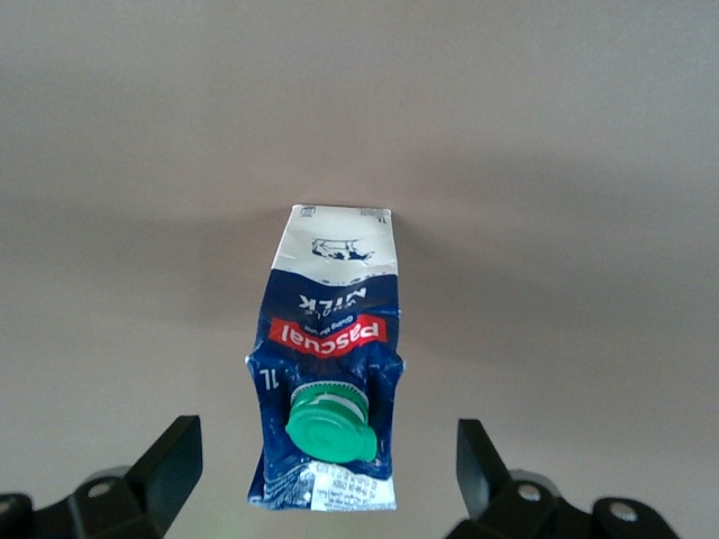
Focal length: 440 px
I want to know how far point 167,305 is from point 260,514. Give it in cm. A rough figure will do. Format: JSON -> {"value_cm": 28}
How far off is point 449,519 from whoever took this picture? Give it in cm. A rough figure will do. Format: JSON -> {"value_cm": 49}
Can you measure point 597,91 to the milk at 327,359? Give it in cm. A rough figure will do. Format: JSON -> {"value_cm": 26}
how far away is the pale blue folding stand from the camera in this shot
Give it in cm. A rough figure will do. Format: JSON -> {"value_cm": null}
